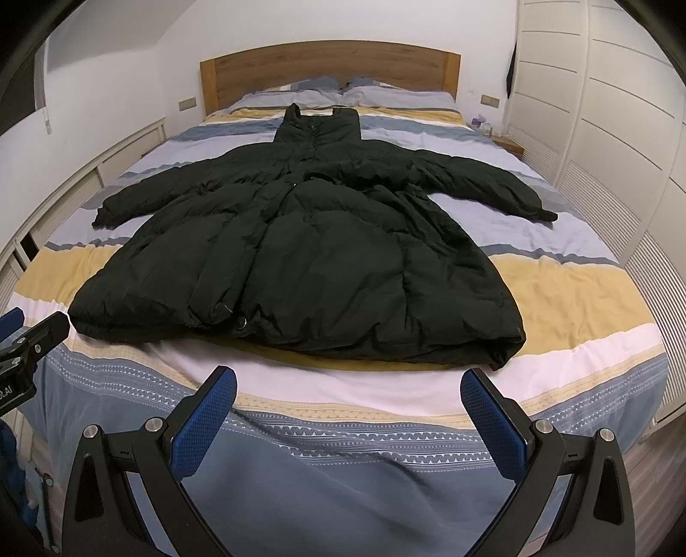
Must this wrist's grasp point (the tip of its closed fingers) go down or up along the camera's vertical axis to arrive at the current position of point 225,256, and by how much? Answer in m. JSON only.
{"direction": "up", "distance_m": 0.070}

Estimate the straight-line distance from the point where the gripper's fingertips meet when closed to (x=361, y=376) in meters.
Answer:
0.123

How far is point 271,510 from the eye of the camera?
134 millimetres

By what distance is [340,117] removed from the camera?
25.98 inches

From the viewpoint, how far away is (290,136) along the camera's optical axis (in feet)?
2.169

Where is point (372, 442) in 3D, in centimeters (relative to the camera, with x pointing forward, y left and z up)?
(18.1, -1.8, -11.7)

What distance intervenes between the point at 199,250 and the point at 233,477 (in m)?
0.213

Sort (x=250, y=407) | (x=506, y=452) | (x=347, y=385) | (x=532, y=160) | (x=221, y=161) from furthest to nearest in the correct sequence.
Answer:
1. (x=532, y=160)
2. (x=221, y=161)
3. (x=347, y=385)
4. (x=250, y=407)
5. (x=506, y=452)

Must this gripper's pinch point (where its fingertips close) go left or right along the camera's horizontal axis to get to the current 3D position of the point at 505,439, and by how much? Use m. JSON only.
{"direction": "right", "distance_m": 0.049}

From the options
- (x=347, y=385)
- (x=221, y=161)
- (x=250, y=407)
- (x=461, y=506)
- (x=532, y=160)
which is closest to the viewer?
(x=461, y=506)

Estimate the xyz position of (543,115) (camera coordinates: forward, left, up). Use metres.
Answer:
(1.077, -1.276, 1.166)

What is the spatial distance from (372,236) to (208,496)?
0.307 m

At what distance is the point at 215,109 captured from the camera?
1415mm

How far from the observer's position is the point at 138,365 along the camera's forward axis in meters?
0.201

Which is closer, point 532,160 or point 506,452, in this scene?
point 506,452

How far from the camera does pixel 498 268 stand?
0.338 metres

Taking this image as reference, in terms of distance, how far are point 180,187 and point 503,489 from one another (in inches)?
28.41

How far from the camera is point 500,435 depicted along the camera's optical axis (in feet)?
0.222

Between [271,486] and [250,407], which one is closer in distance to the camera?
[271,486]

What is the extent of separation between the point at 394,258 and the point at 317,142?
1.766 feet

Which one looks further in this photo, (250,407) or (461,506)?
(250,407)

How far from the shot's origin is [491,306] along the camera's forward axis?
22.9cm

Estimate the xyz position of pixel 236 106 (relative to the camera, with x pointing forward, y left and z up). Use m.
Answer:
(1.259, 0.719, 1.178)

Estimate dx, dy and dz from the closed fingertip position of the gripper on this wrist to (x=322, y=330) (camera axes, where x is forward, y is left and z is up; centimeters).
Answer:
(8.7, 2.3, 0.5)

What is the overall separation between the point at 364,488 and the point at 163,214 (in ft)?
1.581

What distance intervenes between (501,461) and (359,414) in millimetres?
161

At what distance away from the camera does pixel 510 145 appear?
1.348 metres
